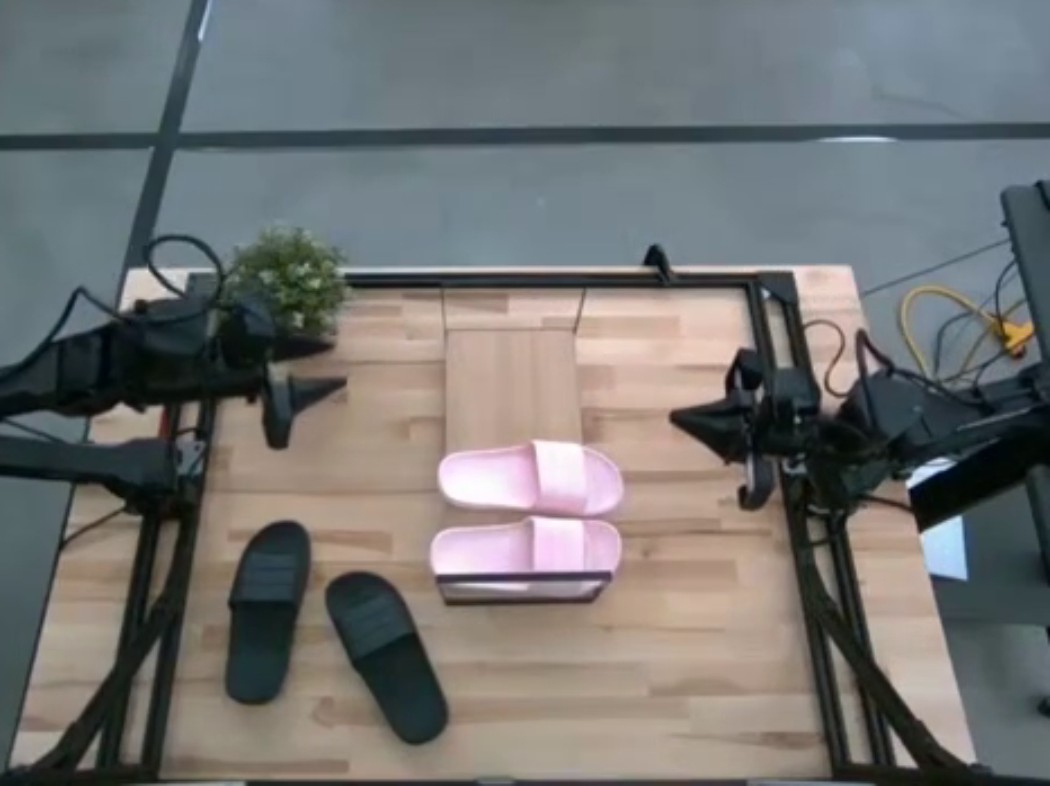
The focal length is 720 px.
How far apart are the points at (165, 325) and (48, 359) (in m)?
0.137
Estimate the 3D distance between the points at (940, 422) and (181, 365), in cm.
76.7
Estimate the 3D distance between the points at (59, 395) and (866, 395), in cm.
75.4
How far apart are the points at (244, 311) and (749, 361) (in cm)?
53.7
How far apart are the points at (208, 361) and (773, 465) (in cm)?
56.8
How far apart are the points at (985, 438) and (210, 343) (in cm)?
89.5
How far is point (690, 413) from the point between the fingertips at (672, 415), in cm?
1.9
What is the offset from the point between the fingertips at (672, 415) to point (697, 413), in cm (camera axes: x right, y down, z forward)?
2.5, -0.3, -0.5
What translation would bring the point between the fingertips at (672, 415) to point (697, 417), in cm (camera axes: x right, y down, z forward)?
2.3, 0.2, -1.3
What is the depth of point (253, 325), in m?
0.691
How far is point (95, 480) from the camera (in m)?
0.883
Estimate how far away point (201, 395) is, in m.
0.720
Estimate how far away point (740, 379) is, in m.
0.809
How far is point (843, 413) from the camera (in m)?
0.712
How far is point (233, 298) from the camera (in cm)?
71.9
